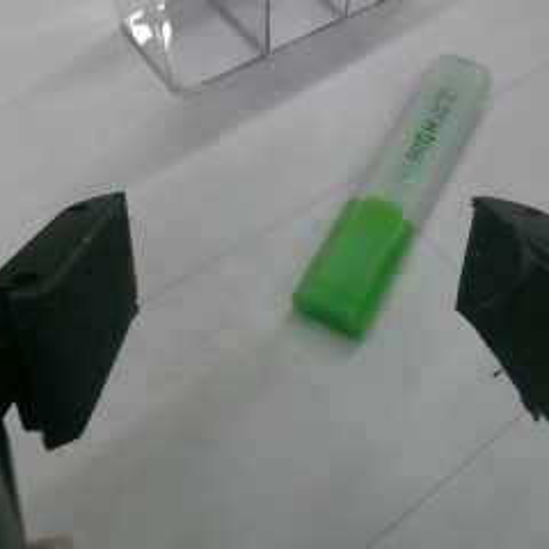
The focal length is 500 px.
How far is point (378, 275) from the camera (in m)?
0.152
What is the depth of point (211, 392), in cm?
14.4
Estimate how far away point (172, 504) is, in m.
0.130
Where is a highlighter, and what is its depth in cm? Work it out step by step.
Location: (387, 200)
Edge pixels: (366, 175), (430, 210)
Size in pixels = √((430 − 366)² + (210 − 175)²) = 73 px
Physical size ≈ 2.5 cm
Distance from the camera = focal length × physical size ÷ size in pixels = 500 × 2.5 ÷ 73 = 17.1 cm
